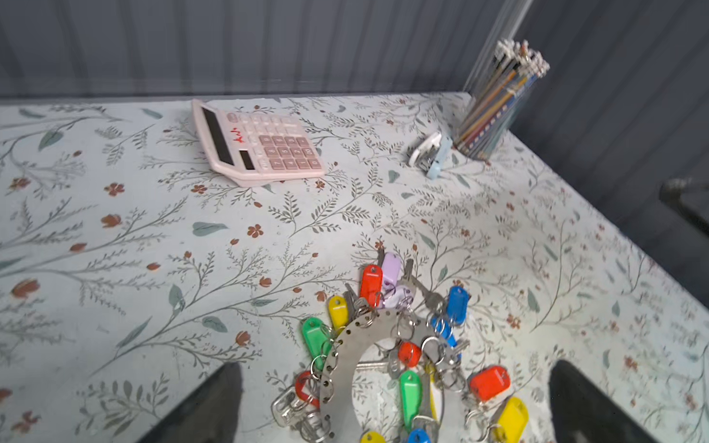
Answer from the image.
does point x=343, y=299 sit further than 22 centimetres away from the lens yes
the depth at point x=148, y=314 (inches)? roughly 11.7 inches
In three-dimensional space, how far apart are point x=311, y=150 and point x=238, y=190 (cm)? roughly 11.0 centimetres
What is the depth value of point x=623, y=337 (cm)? roughly 40.0 centimetres
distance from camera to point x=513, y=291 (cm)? roughly 40.4 centimetres
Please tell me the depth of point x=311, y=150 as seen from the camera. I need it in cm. roughly 45.5 centimetres
